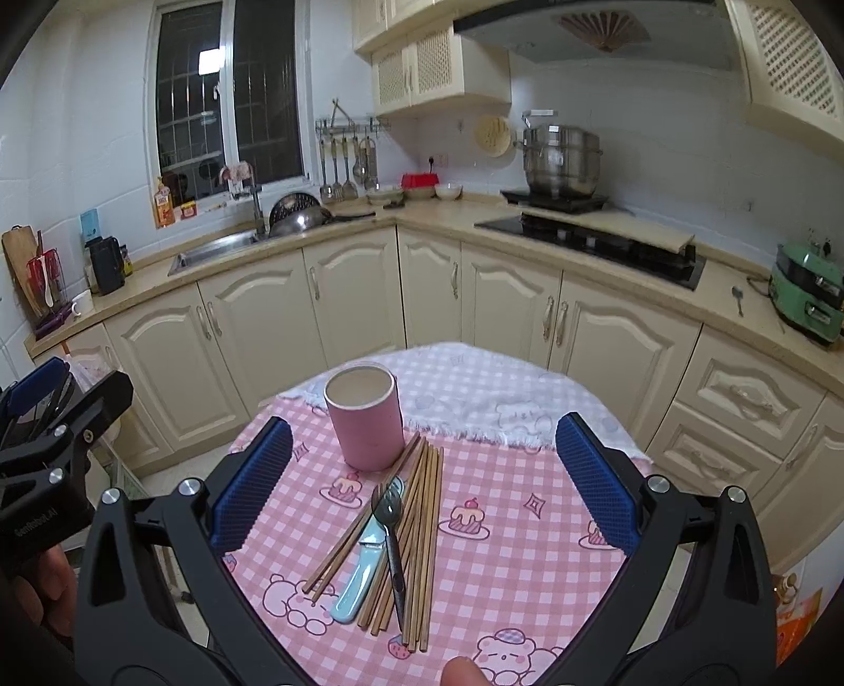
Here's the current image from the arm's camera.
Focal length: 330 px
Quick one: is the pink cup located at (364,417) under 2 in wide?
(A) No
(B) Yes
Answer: (A) No
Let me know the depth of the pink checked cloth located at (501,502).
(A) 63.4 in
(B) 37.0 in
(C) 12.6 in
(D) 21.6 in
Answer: (C) 12.6 in
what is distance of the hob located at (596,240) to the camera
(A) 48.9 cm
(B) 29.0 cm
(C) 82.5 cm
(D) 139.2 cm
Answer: (C) 82.5 cm
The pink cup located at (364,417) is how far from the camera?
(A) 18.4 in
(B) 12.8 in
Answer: (B) 12.8 in
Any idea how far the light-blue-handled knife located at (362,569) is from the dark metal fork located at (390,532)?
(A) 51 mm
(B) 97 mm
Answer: (A) 51 mm
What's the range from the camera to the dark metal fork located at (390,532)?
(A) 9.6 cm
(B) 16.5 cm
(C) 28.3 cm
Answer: (C) 28.3 cm
